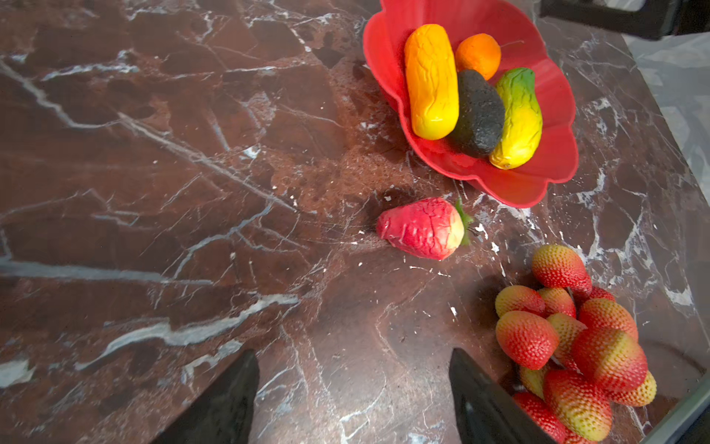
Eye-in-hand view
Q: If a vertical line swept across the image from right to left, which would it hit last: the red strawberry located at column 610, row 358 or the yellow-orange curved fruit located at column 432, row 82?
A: The yellow-orange curved fruit
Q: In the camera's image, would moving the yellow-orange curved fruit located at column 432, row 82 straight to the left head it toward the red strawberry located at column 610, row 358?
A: No
